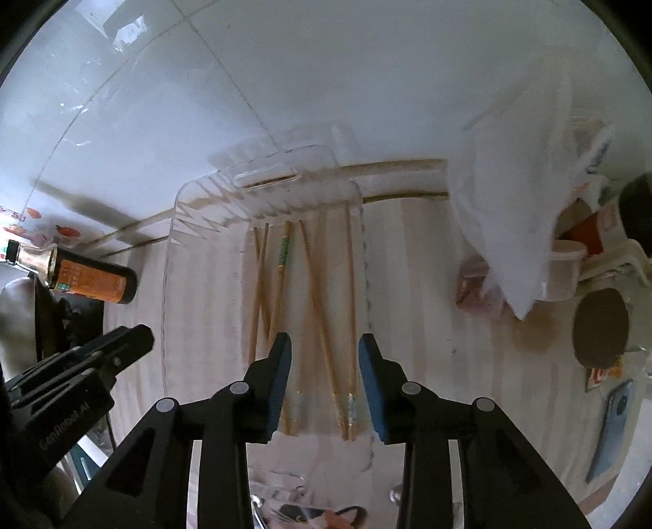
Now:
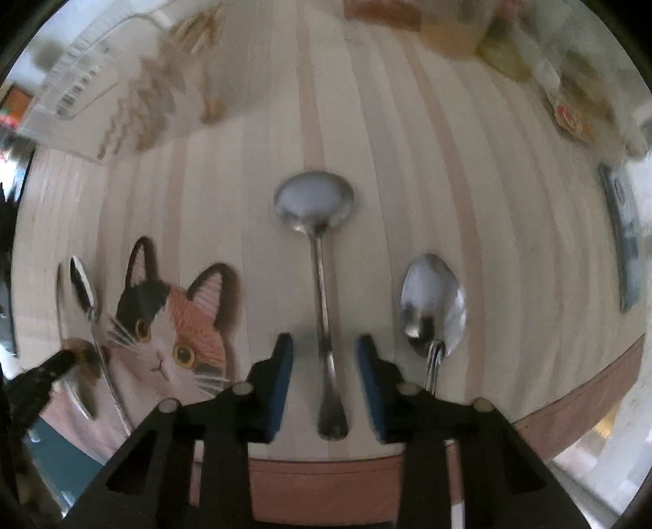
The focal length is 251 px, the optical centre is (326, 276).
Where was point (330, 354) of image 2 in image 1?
out of view
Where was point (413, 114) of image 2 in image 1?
hidden
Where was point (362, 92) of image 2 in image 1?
hidden
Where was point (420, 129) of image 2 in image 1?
hidden
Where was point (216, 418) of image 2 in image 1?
on the gripper
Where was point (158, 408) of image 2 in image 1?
on the gripper
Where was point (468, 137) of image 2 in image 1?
hidden
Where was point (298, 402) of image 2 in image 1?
out of view
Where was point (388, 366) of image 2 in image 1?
on the gripper
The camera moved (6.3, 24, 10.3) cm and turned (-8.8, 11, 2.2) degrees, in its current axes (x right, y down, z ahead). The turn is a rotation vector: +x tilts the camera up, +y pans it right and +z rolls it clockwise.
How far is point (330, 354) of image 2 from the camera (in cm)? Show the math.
Match in image 1: out of view, so can't triangulate
Depth by eye: about 13.1 cm
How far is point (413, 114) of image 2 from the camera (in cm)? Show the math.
Match in image 1: hidden, so can't triangulate
Depth by eye: about 13.6 cm
